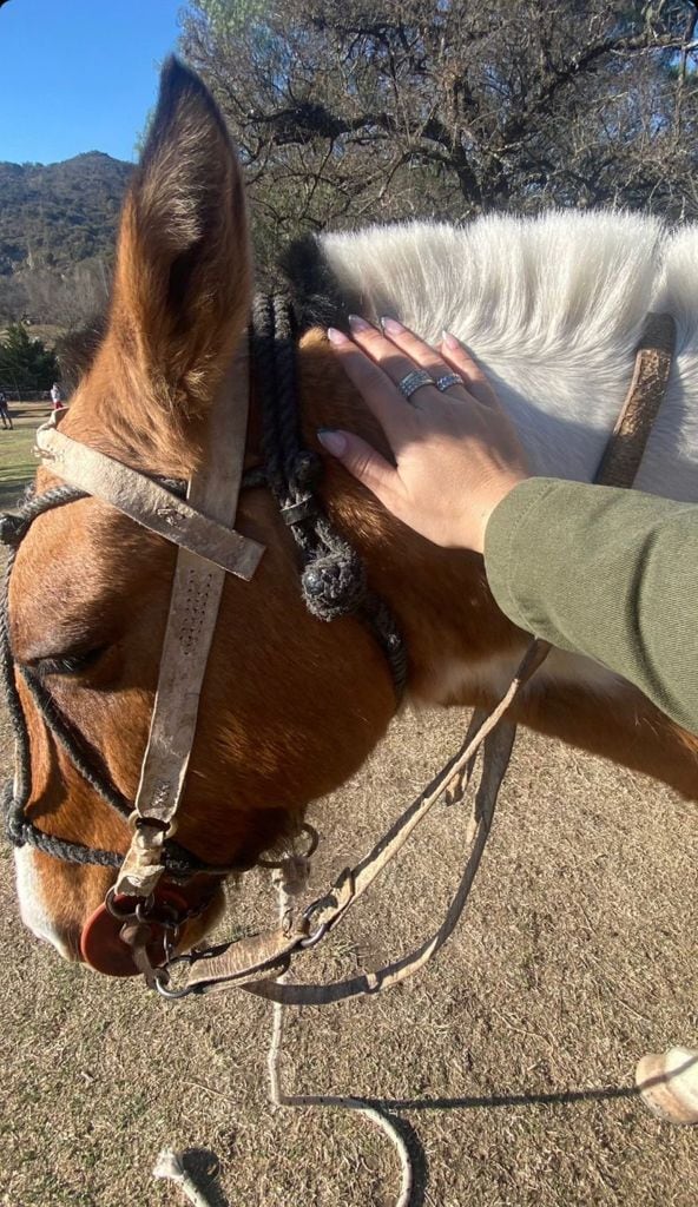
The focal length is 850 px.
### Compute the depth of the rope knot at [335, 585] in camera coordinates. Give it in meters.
0.667 meters

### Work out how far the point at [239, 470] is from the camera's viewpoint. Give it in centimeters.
69.3 centimeters

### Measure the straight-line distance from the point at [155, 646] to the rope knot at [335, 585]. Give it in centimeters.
16.7 centimeters

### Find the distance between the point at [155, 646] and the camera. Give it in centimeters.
71.3 centimeters

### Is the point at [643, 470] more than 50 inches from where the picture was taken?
nope

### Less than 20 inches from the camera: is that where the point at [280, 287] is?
nope

